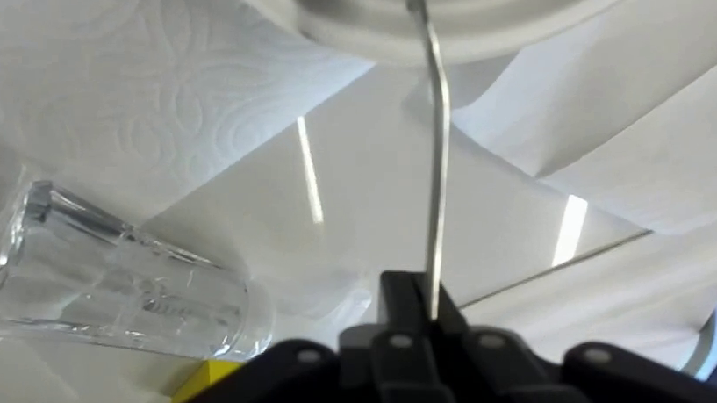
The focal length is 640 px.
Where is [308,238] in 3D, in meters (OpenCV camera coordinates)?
(-0.025, 0.018, 0.317)

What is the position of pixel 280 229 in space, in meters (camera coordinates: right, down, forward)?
(-0.038, 0.014, 0.309)

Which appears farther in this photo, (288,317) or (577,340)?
(577,340)

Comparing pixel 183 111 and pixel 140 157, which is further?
pixel 140 157

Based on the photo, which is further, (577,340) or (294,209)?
(577,340)

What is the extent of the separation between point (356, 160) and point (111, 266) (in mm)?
117

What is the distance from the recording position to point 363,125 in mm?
270

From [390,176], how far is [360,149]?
0.076 ft

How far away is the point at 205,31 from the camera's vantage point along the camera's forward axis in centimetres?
19.8

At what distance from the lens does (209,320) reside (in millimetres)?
293

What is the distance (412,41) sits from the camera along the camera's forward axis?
0.535ft

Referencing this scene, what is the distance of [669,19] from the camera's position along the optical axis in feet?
0.826

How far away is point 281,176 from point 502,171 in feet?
0.334

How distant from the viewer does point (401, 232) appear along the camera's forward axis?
32.6 centimetres

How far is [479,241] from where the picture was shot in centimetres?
34.3

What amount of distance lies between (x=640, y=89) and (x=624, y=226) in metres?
0.104

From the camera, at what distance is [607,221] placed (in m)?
0.348

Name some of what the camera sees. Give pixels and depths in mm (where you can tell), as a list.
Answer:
- white bowl (513, 25): 164 mm
- cake spatula (439, 147)
